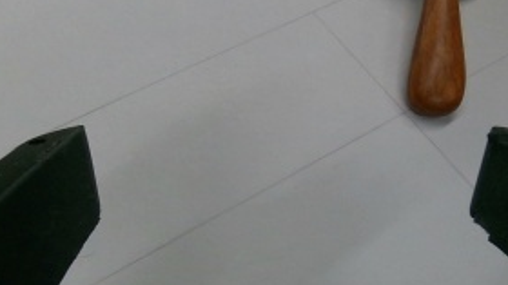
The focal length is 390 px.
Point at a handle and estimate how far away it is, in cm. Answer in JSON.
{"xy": [436, 71], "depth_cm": 20.8}
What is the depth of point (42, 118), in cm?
21.8
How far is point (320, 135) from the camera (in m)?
0.212
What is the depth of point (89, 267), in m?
0.180
